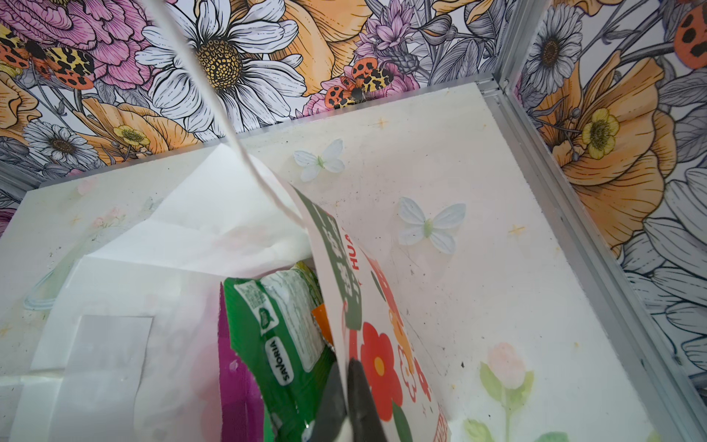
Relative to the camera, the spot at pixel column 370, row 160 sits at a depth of 48.5 centimeters.
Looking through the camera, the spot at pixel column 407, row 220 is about 41.5 centimeters away.
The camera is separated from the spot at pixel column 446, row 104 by 51.4 centimeters.
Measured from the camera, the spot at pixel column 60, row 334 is 15.4 centimeters away.
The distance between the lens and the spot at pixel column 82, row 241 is 51.7 centimeters.
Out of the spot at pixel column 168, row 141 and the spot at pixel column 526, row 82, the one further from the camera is the spot at pixel column 168, row 141.
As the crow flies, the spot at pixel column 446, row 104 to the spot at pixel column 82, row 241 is 80.7 centimeters.
